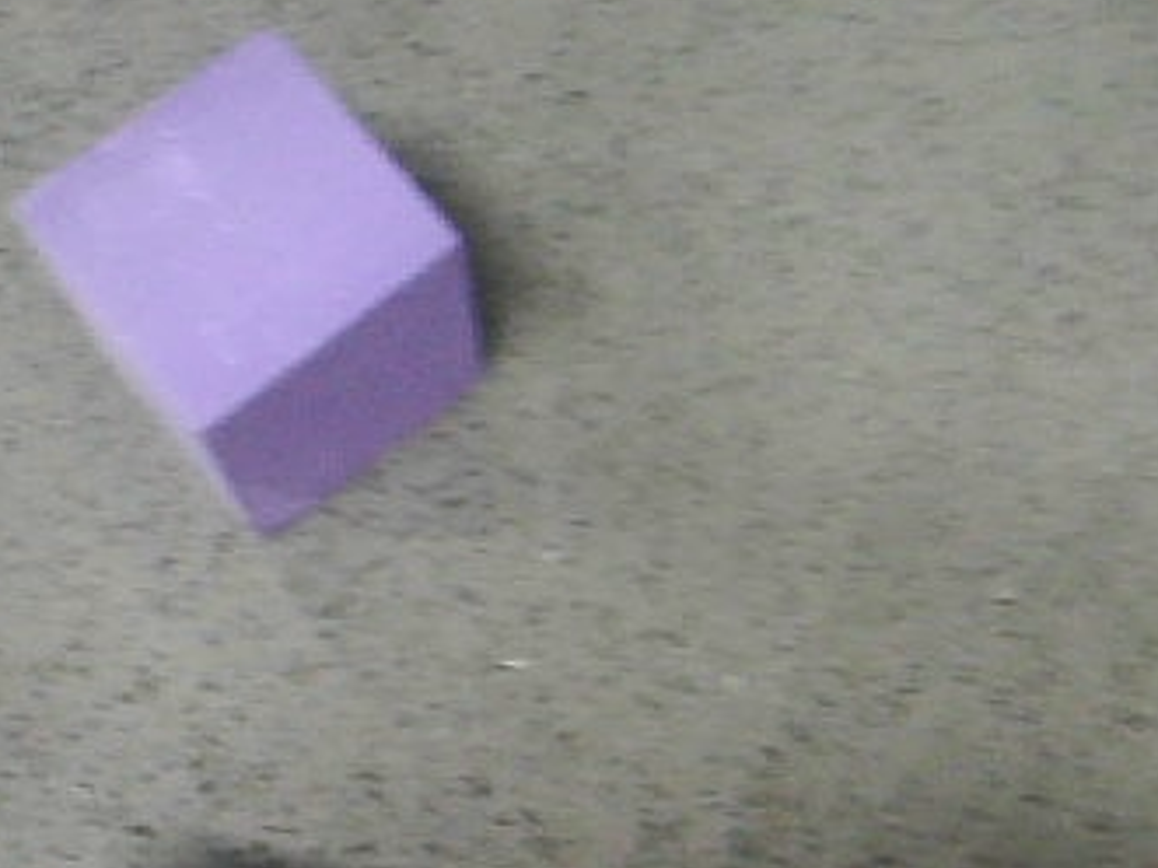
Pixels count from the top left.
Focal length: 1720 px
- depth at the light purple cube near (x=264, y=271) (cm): 31
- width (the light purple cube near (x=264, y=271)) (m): 0.06
